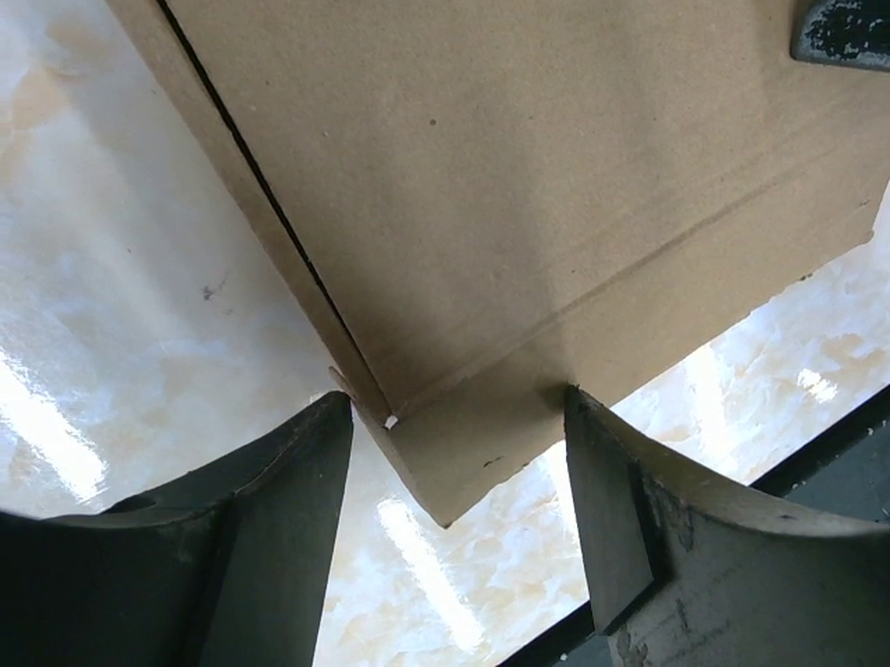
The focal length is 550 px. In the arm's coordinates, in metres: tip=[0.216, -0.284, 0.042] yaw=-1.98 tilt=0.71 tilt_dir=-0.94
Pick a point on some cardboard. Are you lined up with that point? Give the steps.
Cardboard: at (533, 195)
Going straight down, the gripper lands at: (455, 404)
Offset right in the picture ≈ 0.008 m
Offset up in the picture ≈ 0.056 m
Picture right, in the arm's axes = (cos(yaw), sin(yaw)) = (cos(-1.98), sin(-1.98)) = (-0.398, -0.917)
Picture up, in the arm's axes = (-sin(yaw), cos(yaw)) = (0.917, -0.398)
Move = offset right · picture right + offset up · picture up = 0.008 · (-0.398, -0.917) + 0.056 · (0.917, -0.398) = (0.048, -0.030) m
New position = tip + move = (0.216, -0.284) + (0.048, -0.030) = (0.264, -0.314) m
Length of the move = √(0.048² + (-0.030)²) = 0.057 m
Lined up (within 0.02 m)? 0.057 ≥ 0.02, so no
